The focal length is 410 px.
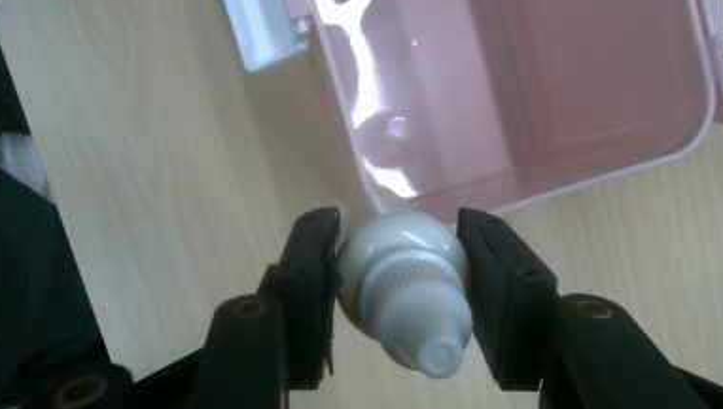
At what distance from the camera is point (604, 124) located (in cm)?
23.6

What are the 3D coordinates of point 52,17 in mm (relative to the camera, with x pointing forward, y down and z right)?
(250, -115, -190)

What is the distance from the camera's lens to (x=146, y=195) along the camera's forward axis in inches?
10.48

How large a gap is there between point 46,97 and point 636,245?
43.5 cm

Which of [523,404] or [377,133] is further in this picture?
[523,404]

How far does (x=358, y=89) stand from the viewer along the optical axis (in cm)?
28.3

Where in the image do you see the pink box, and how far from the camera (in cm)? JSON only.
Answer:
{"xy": [525, 99], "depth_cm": 30.2}

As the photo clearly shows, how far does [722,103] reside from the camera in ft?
0.590

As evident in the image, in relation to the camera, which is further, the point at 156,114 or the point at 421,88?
the point at 421,88

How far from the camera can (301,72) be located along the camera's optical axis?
0.276 meters

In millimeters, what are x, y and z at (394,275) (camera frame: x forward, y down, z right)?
(76, 13, 6)

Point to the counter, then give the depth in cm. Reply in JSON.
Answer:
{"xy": [163, 156], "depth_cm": 26.6}

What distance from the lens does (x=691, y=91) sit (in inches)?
7.19

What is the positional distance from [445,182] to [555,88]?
0.096 meters

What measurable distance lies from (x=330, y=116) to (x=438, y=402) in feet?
0.744

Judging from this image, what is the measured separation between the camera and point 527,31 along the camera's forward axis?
0.291 meters

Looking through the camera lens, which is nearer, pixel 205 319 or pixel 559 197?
pixel 205 319

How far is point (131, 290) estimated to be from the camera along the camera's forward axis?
0.269 m

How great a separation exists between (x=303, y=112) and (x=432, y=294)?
8.95 inches
